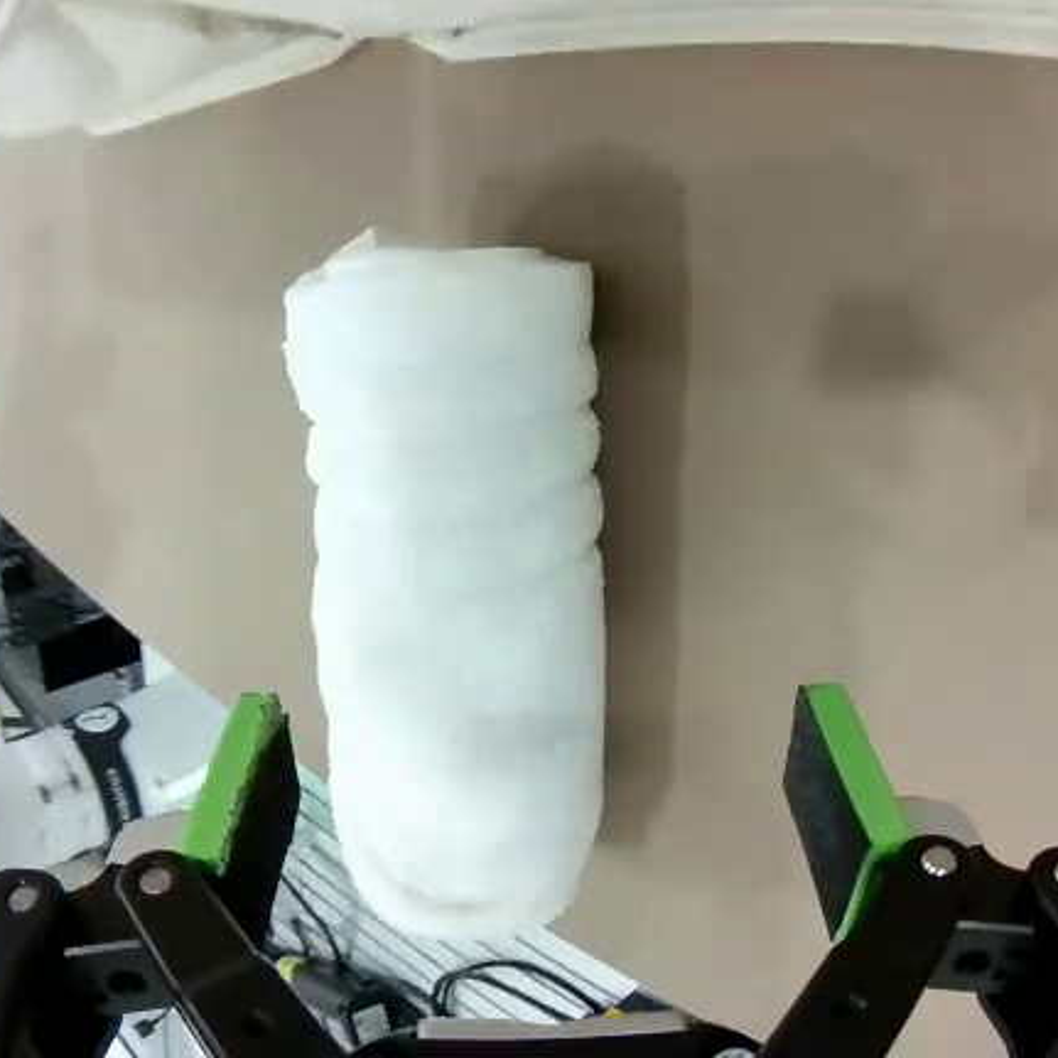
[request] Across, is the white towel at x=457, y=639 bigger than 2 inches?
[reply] Yep.
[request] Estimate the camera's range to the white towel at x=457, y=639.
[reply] Relative to the camera, the white towel at x=457, y=639 sits at a depth of 8.7 inches.
